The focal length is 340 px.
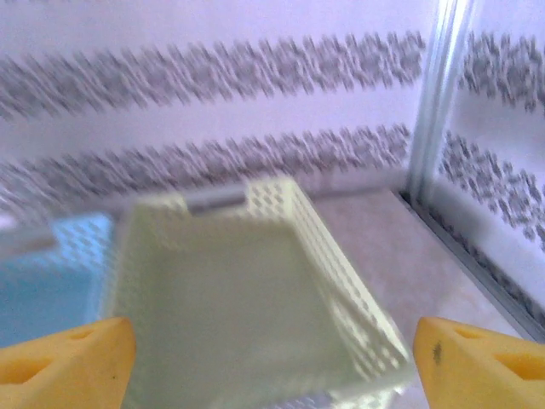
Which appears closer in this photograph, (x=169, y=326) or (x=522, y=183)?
(x=169, y=326)

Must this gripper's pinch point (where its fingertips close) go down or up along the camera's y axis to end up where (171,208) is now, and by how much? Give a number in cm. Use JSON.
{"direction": "up", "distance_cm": 3.5}

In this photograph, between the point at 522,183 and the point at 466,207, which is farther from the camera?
the point at 466,207

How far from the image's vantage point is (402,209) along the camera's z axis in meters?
0.52

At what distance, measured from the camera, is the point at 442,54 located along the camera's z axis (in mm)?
466

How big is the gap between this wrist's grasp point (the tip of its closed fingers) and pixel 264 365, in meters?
0.24

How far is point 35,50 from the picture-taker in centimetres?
41.3

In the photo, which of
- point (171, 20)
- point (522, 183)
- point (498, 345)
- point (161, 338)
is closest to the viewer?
point (498, 345)

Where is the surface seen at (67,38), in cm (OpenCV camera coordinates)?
(-25.5, -21.0, 41.2)

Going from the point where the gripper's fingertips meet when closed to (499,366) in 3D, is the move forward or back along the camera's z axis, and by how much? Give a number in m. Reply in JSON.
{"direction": "back", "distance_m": 0.029}

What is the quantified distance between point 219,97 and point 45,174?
0.28m

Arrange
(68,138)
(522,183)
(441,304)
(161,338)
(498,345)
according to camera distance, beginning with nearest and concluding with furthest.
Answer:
(498,345) → (161,338) → (441,304) → (522,183) → (68,138)

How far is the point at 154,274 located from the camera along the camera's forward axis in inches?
16.09

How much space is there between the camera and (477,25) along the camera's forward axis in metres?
0.42

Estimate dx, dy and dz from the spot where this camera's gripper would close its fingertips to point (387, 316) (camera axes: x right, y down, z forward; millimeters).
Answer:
(84, 45, 154)

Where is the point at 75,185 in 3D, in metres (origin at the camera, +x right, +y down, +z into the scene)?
(-0.301, -0.035, 0.508)

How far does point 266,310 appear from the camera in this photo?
14.05 inches

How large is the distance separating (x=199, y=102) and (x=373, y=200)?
0.31 metres

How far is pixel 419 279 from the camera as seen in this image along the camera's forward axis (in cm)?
38.9

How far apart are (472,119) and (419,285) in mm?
243

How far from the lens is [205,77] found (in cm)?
45.9

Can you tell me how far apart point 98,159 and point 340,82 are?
14.74 inches

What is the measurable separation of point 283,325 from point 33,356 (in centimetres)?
29.1

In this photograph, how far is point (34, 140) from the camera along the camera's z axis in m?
0.47

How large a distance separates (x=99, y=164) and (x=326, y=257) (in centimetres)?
36.8

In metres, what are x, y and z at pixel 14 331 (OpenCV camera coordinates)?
(-0.271, 0.129, 0.347)

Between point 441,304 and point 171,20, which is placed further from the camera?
point 171,20
